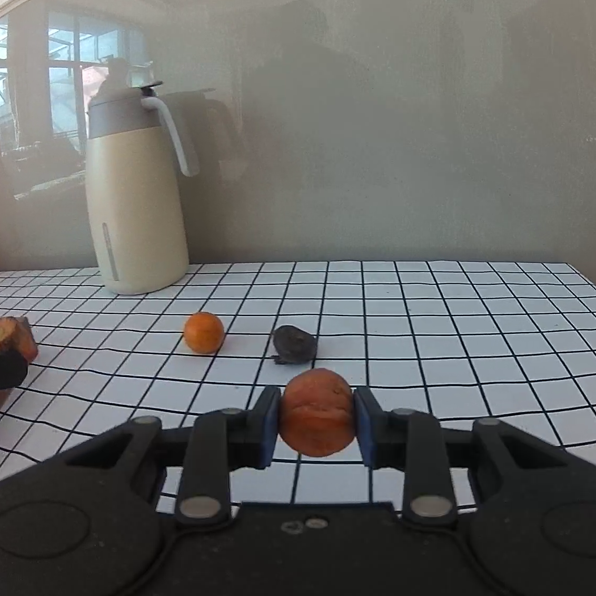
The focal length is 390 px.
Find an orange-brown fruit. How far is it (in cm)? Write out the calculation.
Location: (202, 330)
Endpoints: (204, 311), (204, 354)
Size in pixels = 354 - 311 = 43 px
Real size ≈ 4.0 cm
Distance from the camera = focal length × real size / size in pixels = 390 × 4.0 / 43 = 36.3 cm
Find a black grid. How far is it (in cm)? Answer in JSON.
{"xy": [527, 345], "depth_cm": 35.1}
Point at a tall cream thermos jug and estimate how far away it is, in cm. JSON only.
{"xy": [135, 211], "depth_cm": 44.9}
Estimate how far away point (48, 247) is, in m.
0.631
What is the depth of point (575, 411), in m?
0.259
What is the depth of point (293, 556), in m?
0.047
